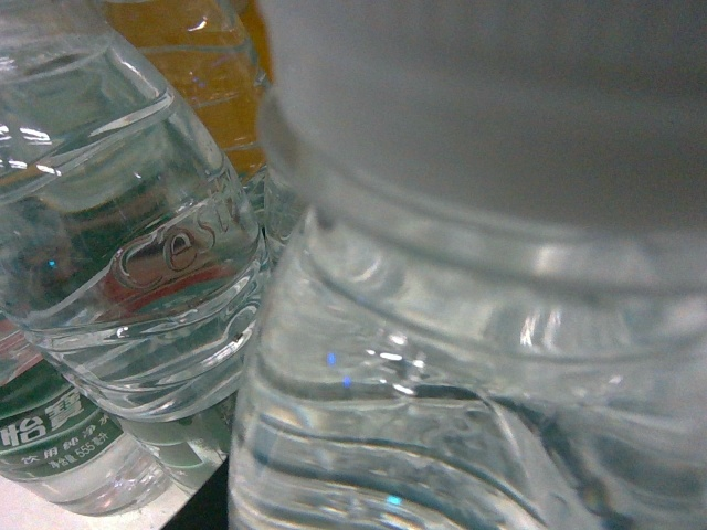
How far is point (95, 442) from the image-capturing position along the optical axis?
167 mm

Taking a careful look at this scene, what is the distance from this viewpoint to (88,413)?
6.19 inches

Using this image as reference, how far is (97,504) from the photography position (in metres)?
0.201

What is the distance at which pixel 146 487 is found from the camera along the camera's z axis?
21.4cm
